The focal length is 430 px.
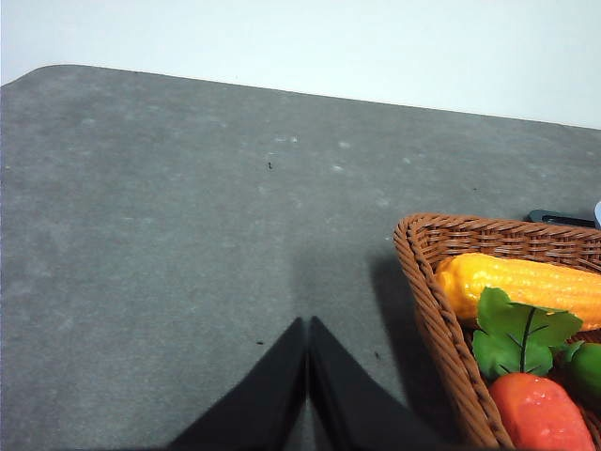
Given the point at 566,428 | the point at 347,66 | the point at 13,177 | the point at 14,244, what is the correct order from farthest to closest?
the point at 347,66 > the point at 13,177 > the point at 14,244 > the point at 566,428

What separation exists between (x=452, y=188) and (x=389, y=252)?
0.17m

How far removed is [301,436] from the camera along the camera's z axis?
0.733 feet

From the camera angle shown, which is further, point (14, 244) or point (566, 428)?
point (14, 244)

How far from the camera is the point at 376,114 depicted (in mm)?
692

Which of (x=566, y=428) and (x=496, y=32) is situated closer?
(x=566, y=428)

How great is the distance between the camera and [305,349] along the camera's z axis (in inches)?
4.12

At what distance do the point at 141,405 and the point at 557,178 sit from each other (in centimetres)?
56.7

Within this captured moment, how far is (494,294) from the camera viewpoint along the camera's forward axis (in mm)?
227

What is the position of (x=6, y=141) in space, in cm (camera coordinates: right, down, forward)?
(-31.2, -8.5, 43.6)

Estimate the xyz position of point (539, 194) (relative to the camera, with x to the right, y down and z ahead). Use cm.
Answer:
(27.6, -3.8, 52.1)

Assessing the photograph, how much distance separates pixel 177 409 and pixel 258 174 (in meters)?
0.28

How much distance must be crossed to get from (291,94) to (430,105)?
24.8 cm

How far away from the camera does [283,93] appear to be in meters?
0.71

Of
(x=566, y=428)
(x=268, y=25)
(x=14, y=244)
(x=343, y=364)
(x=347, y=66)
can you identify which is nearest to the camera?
(x=343, y=364)

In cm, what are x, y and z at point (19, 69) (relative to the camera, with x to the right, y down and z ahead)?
(-46.4, -24.7, 67.5)

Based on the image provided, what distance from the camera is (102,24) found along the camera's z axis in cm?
64.9

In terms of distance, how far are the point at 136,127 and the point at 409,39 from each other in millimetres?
448

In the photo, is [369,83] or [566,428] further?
[369,83]

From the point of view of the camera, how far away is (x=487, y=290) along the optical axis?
0.752ft

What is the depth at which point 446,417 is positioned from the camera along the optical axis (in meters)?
0.24

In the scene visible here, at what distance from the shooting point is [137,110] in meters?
0.56

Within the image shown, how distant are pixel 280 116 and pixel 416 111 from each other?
0.26 m
